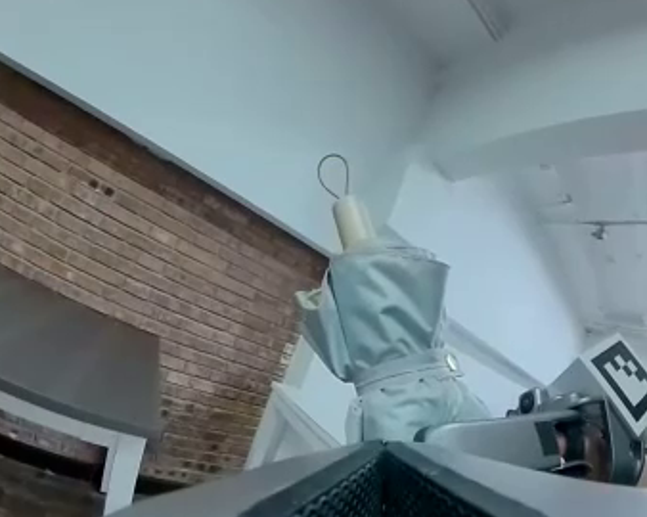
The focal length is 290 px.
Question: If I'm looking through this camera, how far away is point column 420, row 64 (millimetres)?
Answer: 1867 mm

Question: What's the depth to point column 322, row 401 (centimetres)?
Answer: 133.0 cm

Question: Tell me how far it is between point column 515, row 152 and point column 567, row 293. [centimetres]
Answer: 375.1 cm

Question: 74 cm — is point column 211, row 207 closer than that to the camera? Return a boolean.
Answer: False

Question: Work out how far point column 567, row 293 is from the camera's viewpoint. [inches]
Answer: 136.3 in

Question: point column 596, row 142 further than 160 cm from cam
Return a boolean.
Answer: False

